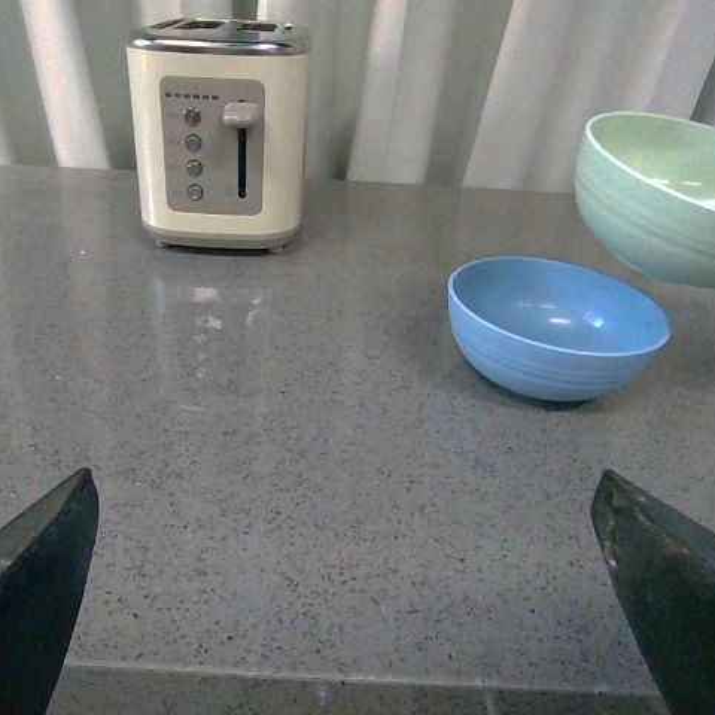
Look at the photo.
**Question:** How far in front of the end effector tip, along its axis, is the green bowl at (x=669, y=194)?
**Answer:** 226 millimeters

**Question:** Is the green bowl at (x=669, y=194) rightward of where the gripper currently is?
**Answer:** yes

**Question:** From where this photo was taken, how far away is the blue bowl at (x=557, y=326)?
**Answer:** 430 millimeters

**Question:** To get my fingers lined up with the blue bowl at (x=557, y=326), which way and how far do I move sideways?
**Answer:** right 191 millimeters

